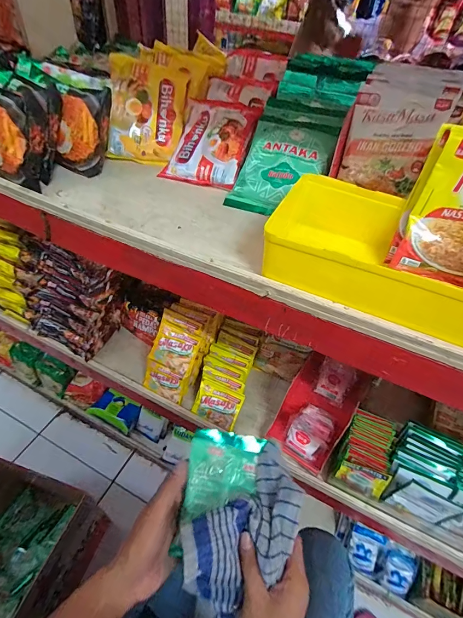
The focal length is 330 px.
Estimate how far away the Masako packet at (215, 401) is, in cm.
61.7
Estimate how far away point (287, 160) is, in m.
0.416
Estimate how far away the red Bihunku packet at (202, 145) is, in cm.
46.0
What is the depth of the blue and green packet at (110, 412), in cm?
100.3
